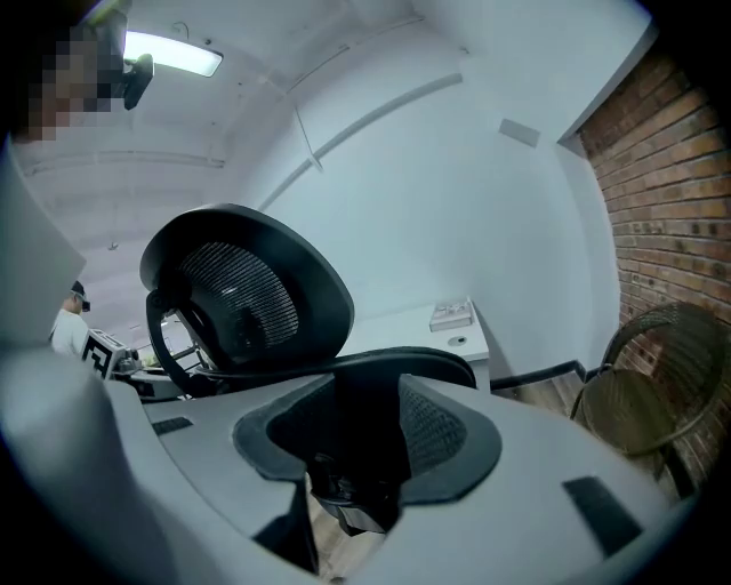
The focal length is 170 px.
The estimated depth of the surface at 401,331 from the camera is 3 ft.
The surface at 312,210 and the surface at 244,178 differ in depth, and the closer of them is the surface at 312,210.
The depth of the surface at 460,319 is 2 ft.
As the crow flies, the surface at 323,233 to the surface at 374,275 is 2 ft.
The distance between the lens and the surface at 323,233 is 4 ft.
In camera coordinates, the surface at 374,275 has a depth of 4 ft.
